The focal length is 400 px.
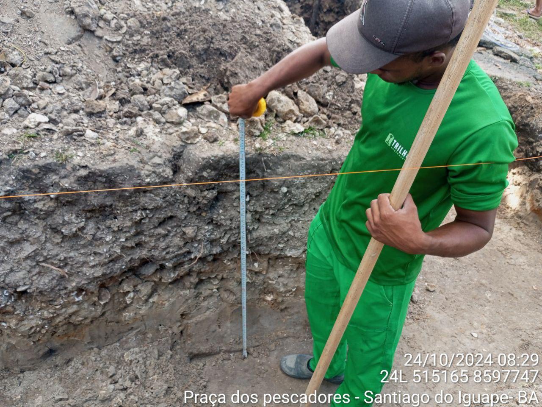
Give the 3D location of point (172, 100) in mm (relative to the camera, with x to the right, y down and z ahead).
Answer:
(-670, -698, 2703)

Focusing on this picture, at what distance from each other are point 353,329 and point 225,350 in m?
1.50

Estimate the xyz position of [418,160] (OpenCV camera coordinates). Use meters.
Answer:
(0.51, -0.15, 1.37)

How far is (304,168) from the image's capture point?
269 centimetres

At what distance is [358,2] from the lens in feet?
15.1

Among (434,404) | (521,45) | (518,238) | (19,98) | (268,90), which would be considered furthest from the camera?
(521,45)

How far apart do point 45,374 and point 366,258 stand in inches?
96.0

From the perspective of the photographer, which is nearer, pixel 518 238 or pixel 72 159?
pixel 72 159

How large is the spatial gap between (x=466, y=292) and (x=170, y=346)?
270 centimetres

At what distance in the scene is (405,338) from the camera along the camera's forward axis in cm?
328

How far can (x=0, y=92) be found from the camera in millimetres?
2416

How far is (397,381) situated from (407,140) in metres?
2.17

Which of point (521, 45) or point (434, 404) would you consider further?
point (521, 45)

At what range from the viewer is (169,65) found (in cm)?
291

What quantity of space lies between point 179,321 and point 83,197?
1219mm

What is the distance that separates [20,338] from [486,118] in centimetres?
293

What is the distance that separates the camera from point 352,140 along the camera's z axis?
115 inches

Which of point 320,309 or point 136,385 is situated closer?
point 320,309

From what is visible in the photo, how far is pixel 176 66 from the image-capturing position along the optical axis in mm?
2926

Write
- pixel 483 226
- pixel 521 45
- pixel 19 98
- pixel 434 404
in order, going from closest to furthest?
pixel 483 226
pixel 19 98
pixel 434 404
pixel 521 45

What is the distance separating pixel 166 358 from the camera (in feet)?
9.67

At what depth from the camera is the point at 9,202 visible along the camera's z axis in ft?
7.41

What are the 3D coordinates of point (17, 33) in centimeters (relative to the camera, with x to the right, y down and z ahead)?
(-170, -114, 268)
